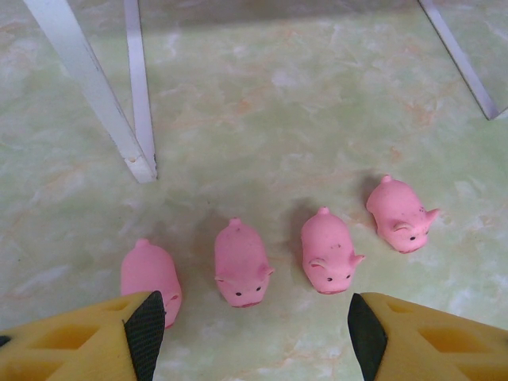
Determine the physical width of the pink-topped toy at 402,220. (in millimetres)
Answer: 42 millimetres.
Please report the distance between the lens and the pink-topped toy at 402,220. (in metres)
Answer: 0.190 metres.
